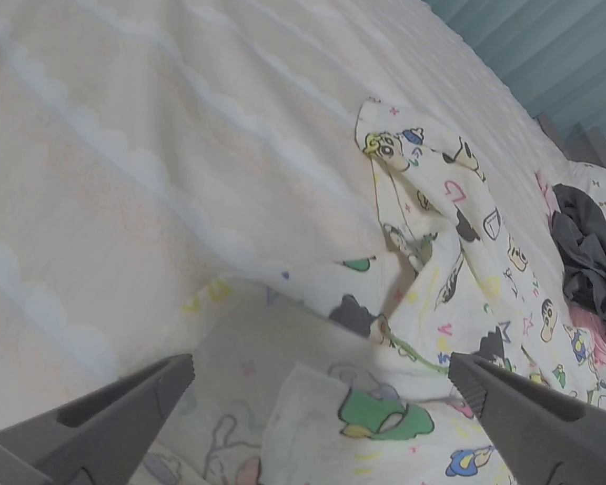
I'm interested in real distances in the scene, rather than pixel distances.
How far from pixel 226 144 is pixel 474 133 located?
391 mm

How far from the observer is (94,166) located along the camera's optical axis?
11.1cm

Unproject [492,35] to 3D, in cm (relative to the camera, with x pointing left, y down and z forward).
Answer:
(-84.1, -91.8, 84.8)

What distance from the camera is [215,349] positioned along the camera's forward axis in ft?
0.352

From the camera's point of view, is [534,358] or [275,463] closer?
[275,463]

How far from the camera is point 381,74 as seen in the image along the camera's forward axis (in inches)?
10.21

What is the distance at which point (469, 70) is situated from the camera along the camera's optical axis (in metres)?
0.541

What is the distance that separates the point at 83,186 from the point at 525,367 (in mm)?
354

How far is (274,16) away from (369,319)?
0.290 metres

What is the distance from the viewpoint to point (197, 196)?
5.11 inches

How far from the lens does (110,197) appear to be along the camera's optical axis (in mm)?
110

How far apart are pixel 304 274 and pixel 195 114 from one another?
0.112 m

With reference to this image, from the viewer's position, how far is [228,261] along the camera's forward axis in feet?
0.411

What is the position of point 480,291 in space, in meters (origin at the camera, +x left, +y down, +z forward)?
(-0.143, 0.041, 0.195)

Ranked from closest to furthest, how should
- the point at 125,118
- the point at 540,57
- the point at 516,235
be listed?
the point at 125,118 < the point at 516,235 < the point at 540,57

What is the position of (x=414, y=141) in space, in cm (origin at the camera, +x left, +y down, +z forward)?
(-9.4, -8.5, 21.0)

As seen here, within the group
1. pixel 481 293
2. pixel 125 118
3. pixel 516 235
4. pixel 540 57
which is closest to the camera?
pixel 125 118

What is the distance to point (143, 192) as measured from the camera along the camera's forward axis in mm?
117

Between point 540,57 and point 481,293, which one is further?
point 540,57

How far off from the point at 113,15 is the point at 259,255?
20.9 cm

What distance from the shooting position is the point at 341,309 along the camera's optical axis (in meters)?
0.134

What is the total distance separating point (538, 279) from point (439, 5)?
4.054 feet
